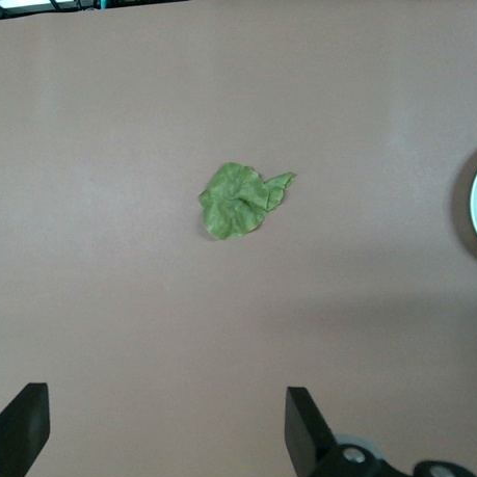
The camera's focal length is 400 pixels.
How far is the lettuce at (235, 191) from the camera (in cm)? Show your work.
Physical size ≈ 9.4 cm
Edges: (214, 176), (267, 215)
Size in the image = √((267 - 214)² + (215 - 176)²) = 66 px
Distance = focal length · physical size / size in the image = 400 · 9.4 / 66 = 57.0 cm
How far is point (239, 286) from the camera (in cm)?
59.8
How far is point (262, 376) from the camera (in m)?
0.601
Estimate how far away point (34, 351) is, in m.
0.634
